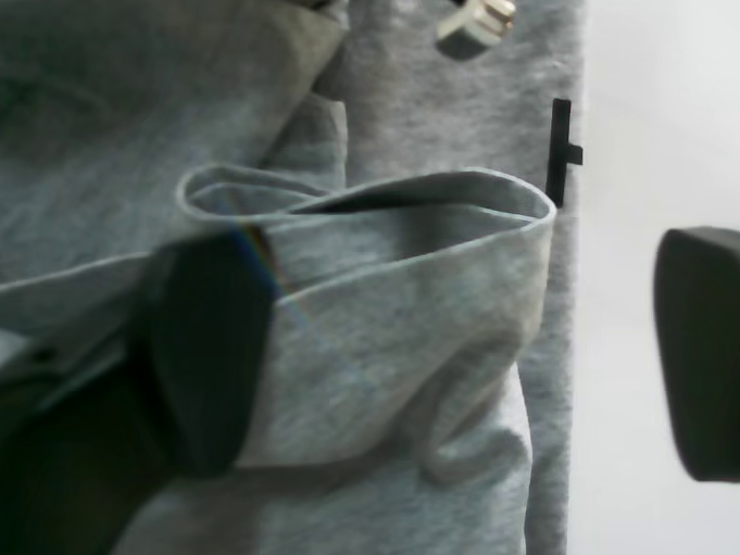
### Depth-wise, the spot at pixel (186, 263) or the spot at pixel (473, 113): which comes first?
The spot at pixel (186, 263) is nearer the lens.

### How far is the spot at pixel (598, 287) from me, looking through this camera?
Looks like 18.9 centimetres.

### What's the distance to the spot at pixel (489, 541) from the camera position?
16.5 centimetres from the camera.

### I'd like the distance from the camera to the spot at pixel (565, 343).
It's about 18.4 centimetres away.

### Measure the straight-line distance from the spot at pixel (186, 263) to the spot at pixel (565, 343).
Roughly 13.0 centimetres.

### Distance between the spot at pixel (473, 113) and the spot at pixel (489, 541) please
Looks like 13.2 centimetres.

